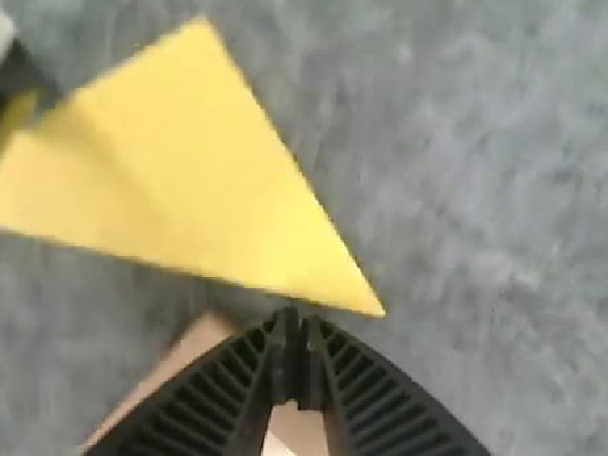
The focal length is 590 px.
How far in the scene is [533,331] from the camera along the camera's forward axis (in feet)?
0.41

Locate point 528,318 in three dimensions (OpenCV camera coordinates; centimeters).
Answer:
(4.9, 2.0, 12.6)

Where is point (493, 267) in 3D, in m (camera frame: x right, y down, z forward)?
(0.041, 0.009, 0.127)

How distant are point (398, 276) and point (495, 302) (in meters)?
0.02

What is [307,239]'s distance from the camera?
0.14 m

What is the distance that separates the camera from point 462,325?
0.421 ft

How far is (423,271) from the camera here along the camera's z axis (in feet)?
0.42

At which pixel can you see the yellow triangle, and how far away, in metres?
[170, 182], 0.140 metres

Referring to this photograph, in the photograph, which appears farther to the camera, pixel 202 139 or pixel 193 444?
pixel 202 139

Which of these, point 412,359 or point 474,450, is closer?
point 474,450

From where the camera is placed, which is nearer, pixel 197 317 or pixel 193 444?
pixel 193 444

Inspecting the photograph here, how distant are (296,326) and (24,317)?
68mm

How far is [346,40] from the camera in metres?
0.12

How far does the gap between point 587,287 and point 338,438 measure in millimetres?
66

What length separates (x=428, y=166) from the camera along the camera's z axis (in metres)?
0.13

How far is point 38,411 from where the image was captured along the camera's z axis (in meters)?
0.14

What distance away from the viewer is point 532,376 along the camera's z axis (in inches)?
4.97

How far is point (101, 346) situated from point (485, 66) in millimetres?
108
